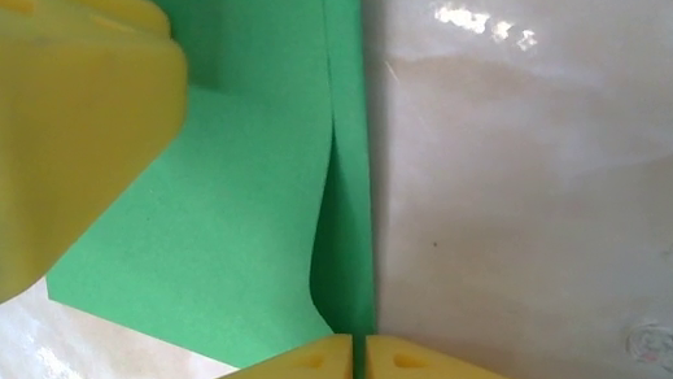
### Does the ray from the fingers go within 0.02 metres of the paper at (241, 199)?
no

